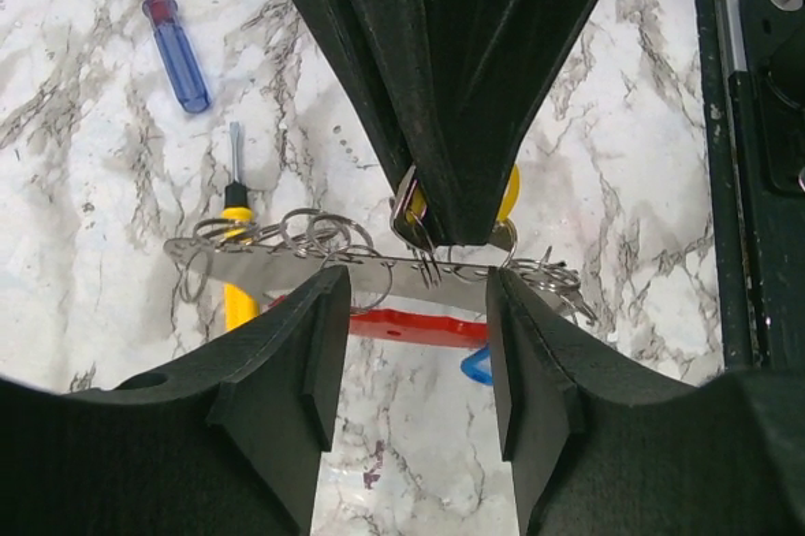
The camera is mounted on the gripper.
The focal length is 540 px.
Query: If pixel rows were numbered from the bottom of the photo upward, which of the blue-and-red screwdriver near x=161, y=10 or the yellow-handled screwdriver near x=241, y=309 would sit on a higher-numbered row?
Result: the blue-and-red screwdriver
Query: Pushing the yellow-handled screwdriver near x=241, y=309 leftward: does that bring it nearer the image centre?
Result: no
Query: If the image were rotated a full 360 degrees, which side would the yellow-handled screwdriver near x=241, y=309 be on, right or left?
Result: left
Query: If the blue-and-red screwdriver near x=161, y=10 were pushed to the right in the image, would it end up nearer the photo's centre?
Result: yes
